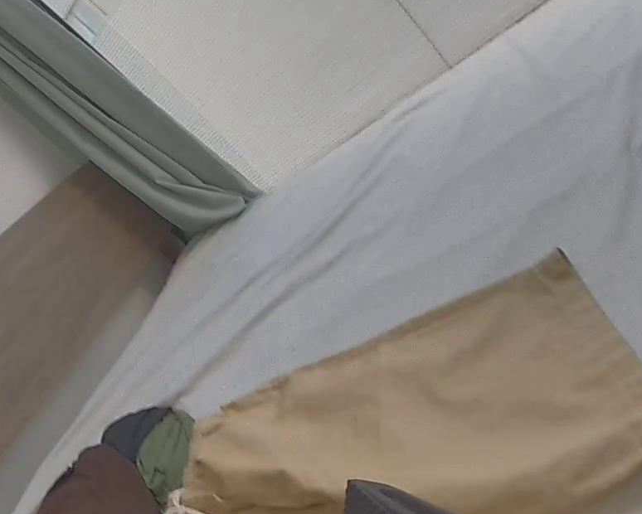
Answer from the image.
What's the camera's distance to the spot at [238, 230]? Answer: That's 123.2 cm.
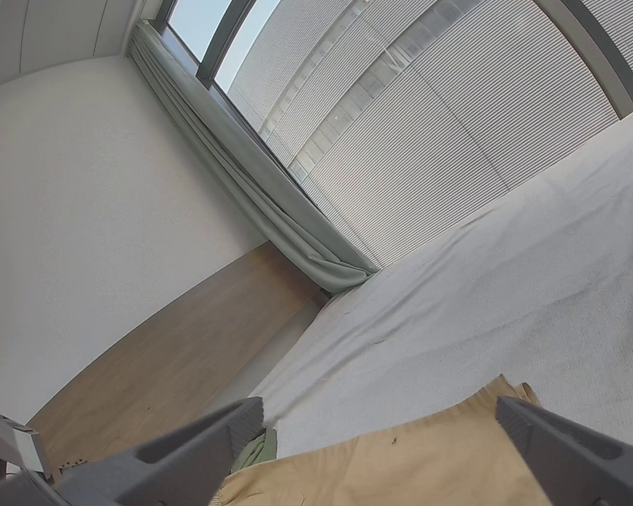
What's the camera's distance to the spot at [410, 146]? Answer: That's 97.7 cm.
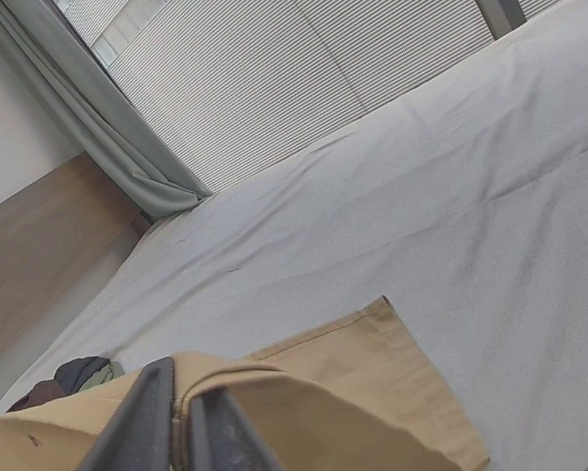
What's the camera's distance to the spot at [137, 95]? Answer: That's 118.6 cm.
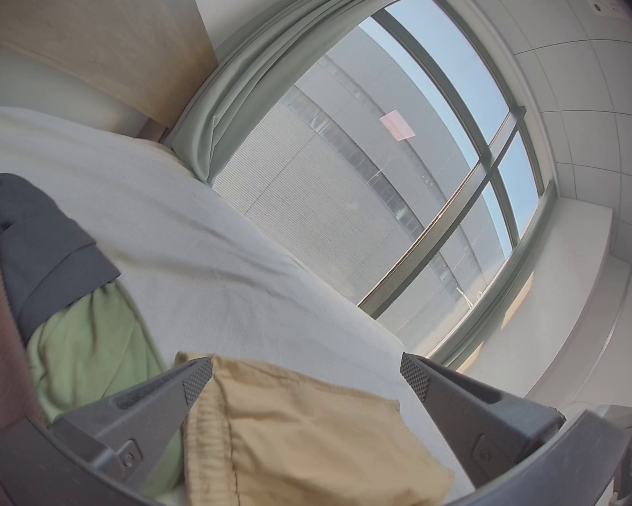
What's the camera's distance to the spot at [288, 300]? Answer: That's 49.2 cm.
